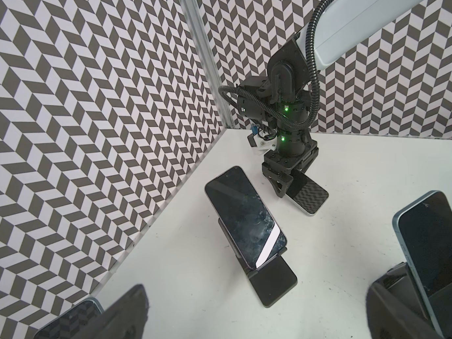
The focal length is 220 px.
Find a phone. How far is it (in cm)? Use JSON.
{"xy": [247, 219], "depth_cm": 34.4}
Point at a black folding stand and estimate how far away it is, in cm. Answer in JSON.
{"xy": [273, 278], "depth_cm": 38.3}
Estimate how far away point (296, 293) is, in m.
0.36
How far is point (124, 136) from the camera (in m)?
0.49
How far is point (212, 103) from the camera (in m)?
0.75
